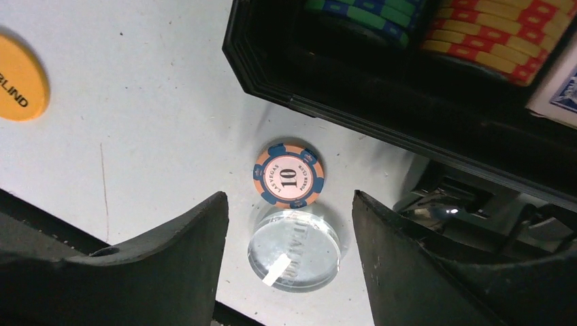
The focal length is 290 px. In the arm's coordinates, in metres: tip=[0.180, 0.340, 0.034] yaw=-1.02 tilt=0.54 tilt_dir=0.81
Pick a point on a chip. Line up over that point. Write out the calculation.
Chip: pixel (287, 171)
Going straight down, the gripper lands at: (294, 183)
Gap right in the picture ≈ -0.004 m
Gap up in the picture ≈ 0.007 m
Picture right, in the arm's axes = (cos(yaw), sin(yaw)) = (cos(-1.02), sin(-1.02)) = (0.523, -0.852)
Picture up, in the arm's axes = (-sin(yaw), cos(yaw)) = (0.852, 0.523)
Move = gap right × picture right + gap up × picture up = -0.004 × (0.523, -0.852) + 0.007 × (0.852, 0.523) = (0.004, 0.007) m
Target = tip + move = (0.180, 0.340) + (0.004, 0.007) = (0.184, 0.347) m
Distance to move = √(0.004² + 0.007²) = 0.008 m
Already lined up (within 0.02 m)? 0.008 < 0.02, so yes
